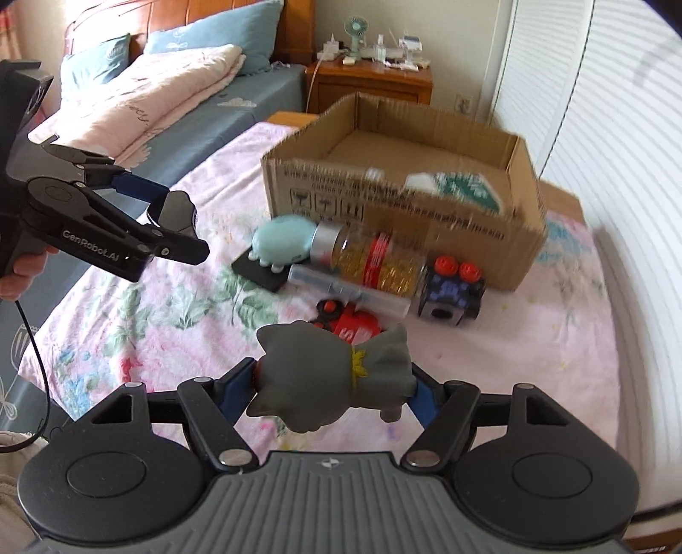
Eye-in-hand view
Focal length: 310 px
Please report the distance between the lens and the cardboard box at pixel (426, 213). No need to be exact. Tell me briefly.
The cardboard box at pixel (426, 213) sits about 24 centimeters away.

please estimate depth for the capped jar at pixel (371, 255)
No need to be exact. Tell me briefly.
Somewhere near 24 centimeters.

Give me the depth of the spot at (280, 375). No need to be exact. Tell me briefly.
About 11 centimeters from the camera.

What's the depth of the pink blanket at pixel (171, 324) in this frame? No need to be exact. Tell me briefly.
25 centimeters.

